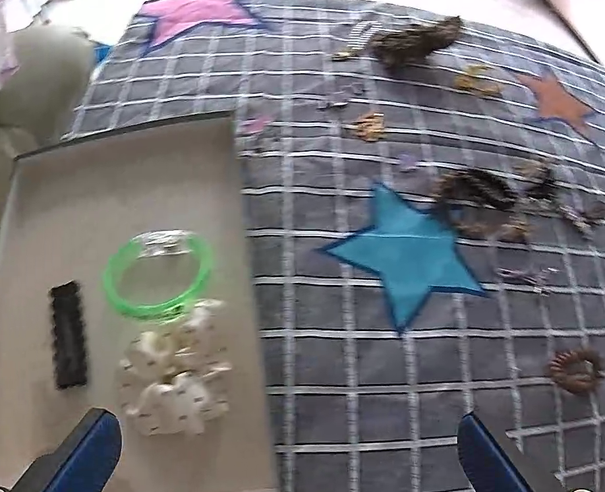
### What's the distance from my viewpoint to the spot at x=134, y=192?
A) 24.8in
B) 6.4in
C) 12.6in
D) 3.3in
C

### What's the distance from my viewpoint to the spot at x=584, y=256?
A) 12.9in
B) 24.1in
A

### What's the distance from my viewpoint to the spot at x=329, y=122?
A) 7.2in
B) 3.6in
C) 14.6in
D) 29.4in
C

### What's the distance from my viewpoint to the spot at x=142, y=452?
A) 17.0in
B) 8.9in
B

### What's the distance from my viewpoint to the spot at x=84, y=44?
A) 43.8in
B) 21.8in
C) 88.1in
B

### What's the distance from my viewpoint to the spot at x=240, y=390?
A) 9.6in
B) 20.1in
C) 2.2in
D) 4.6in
A

